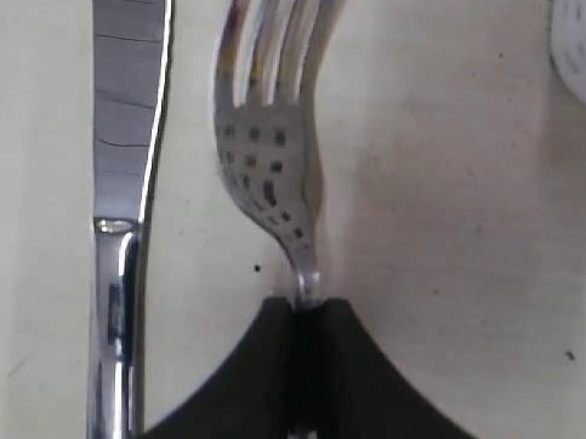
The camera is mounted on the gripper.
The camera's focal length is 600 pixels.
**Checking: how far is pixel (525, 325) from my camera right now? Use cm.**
Around 12.7 cm.

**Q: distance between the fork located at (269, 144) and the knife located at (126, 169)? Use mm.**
Approximately 33 mm.

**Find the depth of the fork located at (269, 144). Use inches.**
About 4.9 in from the camera.

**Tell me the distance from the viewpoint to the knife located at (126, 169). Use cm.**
Its depth is about 13.2 cm.

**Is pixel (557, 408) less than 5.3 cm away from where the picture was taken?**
no

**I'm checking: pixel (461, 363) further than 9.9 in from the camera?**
no

